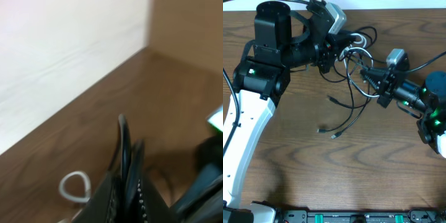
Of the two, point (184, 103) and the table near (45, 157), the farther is point (184, 103).
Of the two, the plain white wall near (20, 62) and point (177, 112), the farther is point (177, 112).
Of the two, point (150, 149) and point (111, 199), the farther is point (150, 149).
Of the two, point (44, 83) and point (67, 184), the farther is point (44, 83).
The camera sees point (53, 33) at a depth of 49.8 cm.
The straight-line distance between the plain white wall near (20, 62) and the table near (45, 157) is 23.4 cm.
